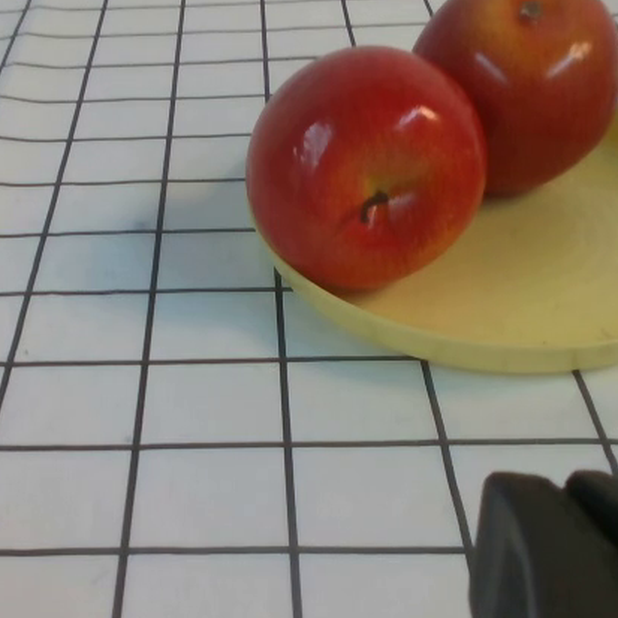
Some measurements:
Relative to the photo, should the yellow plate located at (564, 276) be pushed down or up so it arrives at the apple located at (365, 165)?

up

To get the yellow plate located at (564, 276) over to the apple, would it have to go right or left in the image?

left

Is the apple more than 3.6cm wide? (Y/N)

Y

